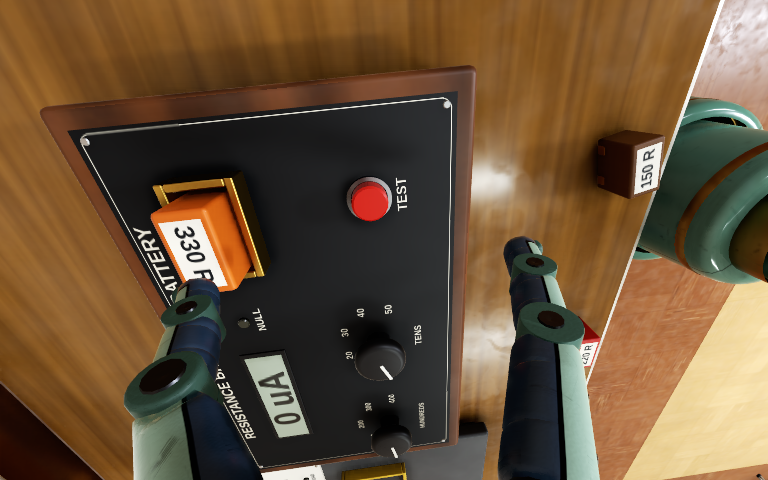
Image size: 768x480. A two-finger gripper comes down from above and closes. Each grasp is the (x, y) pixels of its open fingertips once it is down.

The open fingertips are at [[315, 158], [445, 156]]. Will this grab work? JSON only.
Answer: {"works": false, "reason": "misses"}

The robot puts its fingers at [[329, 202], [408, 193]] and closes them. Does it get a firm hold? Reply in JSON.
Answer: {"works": true}

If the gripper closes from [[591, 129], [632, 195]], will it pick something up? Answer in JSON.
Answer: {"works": true}

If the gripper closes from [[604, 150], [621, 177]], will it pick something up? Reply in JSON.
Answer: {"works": false, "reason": "too_narrow"}

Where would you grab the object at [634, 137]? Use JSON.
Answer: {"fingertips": [[612, 208], [623, 105]]}

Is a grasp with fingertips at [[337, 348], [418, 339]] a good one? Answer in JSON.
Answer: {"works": true}

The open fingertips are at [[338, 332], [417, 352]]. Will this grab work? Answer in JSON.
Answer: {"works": true}

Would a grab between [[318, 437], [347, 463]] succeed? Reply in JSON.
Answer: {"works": false, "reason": "misses"}

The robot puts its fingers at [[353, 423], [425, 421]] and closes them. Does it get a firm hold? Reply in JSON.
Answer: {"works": true}

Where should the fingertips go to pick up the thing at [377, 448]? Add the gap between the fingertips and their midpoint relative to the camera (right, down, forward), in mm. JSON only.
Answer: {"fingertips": [[356, 429], [422, 420]], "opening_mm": 53, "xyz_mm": [5, 147, 229]}

